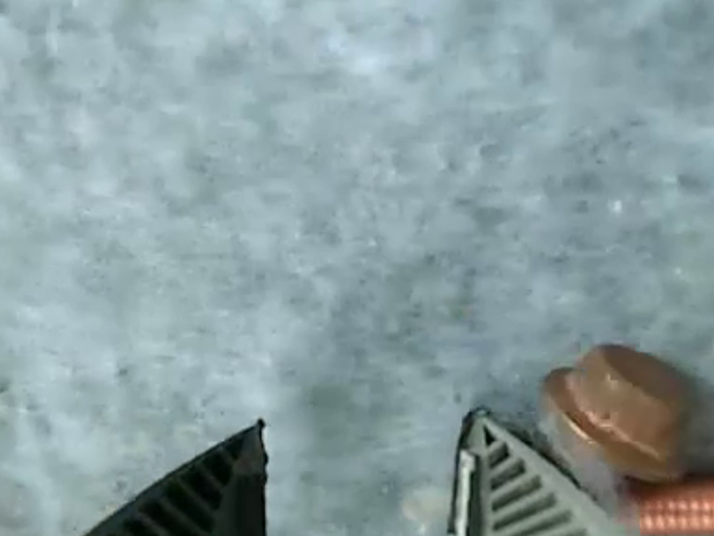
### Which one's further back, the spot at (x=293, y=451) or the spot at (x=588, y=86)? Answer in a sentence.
Comparing how far the spot at (x=293, y=451) and the spot at (x=588, y=86) are from the camera, the farther is the spot at (x=293, y=451).

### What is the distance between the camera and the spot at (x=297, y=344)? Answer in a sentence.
Seen from the camera, the spot at (x=297, y=344) lies at a depth of 0.123 m.

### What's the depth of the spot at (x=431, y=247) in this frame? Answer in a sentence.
The estimated depth of the spot at (x=431, y=247) from the camera is 0.117 m.

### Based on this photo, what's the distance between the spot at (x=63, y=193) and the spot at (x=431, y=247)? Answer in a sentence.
A straight line from the spot at (x=63, y=193) to the spot at (x=431, y=247) would be 0.053 m long.

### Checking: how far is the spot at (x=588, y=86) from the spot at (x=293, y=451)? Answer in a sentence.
The 3D distance between the spot at (x=588, y=86) and the spot at (x=293, y=451) comes to 0.067 m.

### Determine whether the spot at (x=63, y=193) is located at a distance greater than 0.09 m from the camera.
yes

